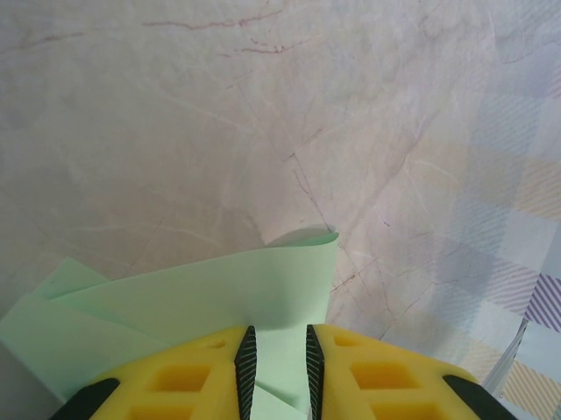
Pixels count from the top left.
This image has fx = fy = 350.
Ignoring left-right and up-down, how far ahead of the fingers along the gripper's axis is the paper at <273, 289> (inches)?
around 0.3 in
